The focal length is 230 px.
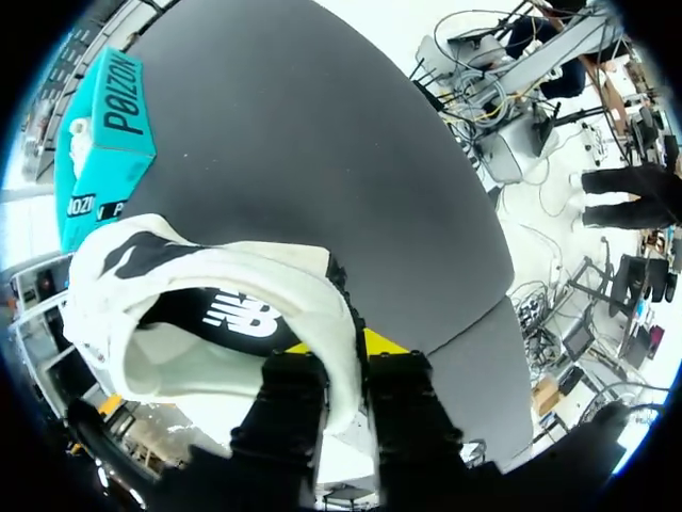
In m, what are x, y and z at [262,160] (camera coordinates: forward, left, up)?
(0.282, 0.114, 0.127)

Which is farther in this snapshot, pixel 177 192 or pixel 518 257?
pixel 518 257

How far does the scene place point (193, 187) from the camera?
28.9 centimetres

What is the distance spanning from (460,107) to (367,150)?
89.4cm

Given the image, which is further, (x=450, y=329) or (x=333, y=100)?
(x=450, y=329)

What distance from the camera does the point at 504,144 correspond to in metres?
0.654

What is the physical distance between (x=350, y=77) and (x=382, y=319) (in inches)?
14.41

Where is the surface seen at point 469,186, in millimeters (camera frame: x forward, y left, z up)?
(284, -183, 96)

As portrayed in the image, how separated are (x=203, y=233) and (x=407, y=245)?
0.310m

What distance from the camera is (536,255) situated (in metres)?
1.059

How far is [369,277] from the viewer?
0.311 metres

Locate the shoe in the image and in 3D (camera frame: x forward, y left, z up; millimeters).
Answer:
(214, 280), at (84, 56, -12)

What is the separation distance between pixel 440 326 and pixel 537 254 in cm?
132.5

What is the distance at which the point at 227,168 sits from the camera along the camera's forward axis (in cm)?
28.4

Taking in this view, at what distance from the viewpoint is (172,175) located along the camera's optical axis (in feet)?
0.935

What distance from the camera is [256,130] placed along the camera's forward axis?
27.4cm

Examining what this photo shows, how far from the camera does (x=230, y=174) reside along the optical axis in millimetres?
286
